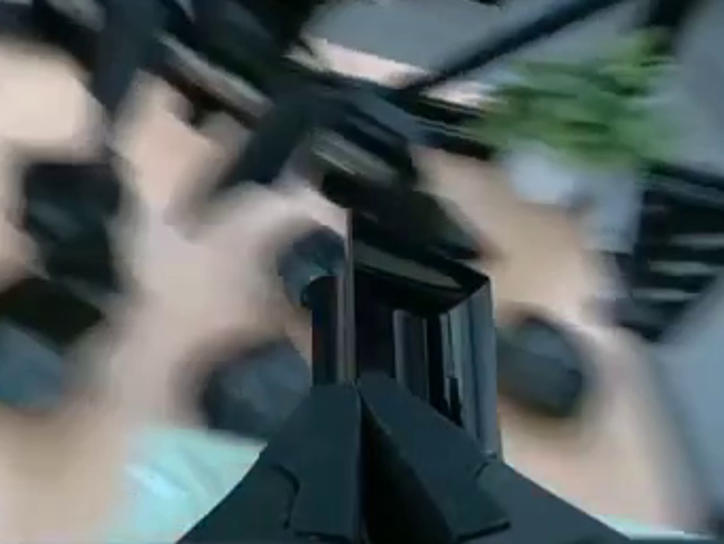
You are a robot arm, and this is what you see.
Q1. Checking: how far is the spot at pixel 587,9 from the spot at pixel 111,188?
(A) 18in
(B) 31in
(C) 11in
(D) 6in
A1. (A) 18in

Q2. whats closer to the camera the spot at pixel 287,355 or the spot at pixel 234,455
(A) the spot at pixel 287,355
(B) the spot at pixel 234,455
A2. (B) the spot at pixel 234,455

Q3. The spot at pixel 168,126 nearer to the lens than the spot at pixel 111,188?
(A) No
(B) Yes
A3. (A) No

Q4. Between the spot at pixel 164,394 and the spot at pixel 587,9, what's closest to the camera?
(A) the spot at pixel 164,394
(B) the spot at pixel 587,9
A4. (A) the spot at pixel 164,394

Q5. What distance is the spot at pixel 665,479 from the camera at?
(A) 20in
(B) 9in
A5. (A) 20in

